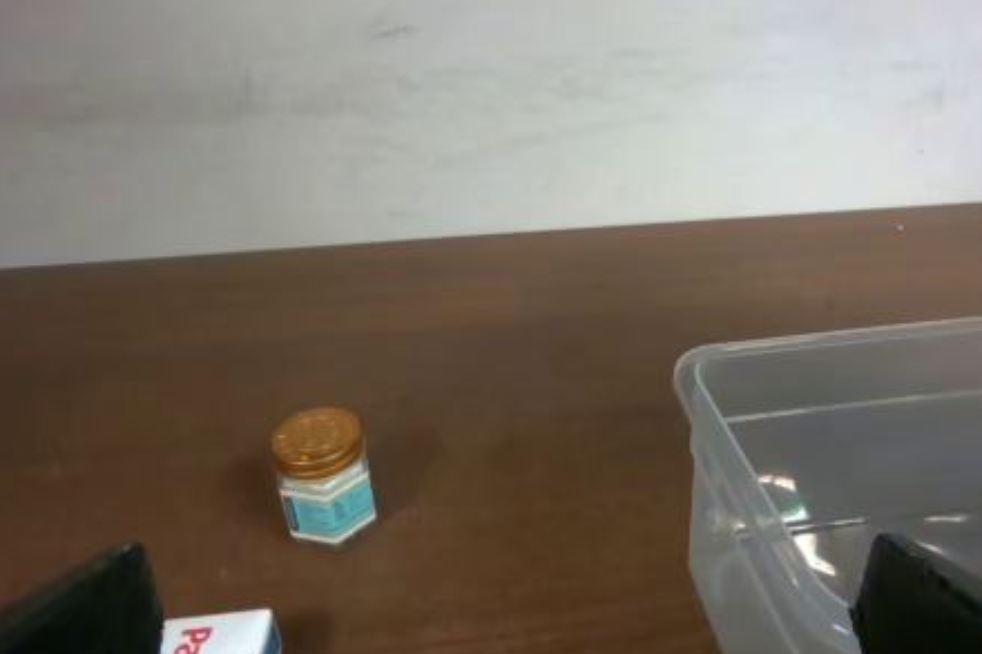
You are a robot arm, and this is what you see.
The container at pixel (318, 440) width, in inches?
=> Around 1.5 inches across.
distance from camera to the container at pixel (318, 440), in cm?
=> It's about 31.0 centimetres away.
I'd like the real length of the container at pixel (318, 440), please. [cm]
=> About 6.1 centimetres, I think.
